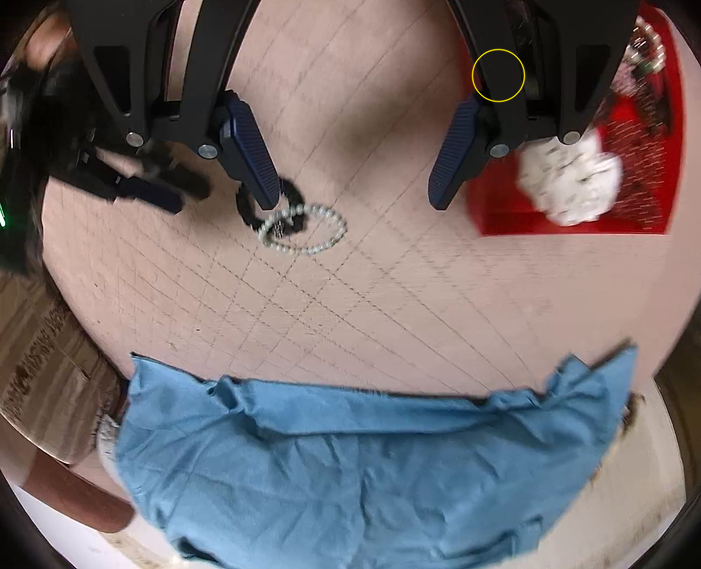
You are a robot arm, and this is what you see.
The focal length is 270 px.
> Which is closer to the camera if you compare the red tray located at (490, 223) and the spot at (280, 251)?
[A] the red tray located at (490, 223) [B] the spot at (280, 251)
A
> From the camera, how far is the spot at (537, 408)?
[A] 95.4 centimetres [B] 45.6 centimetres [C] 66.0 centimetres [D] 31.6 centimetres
D
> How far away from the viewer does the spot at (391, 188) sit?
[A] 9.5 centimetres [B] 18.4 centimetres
B
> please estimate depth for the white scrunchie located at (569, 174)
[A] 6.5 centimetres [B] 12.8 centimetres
B
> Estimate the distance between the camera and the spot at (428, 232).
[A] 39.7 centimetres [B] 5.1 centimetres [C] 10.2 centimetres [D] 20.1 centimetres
D
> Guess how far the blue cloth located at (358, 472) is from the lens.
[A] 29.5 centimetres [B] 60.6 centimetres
A
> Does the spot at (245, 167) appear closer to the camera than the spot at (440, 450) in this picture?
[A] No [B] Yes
B
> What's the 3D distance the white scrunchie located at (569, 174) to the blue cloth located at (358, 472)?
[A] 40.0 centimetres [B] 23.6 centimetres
A
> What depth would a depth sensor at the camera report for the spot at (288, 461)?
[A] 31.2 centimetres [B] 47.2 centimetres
A
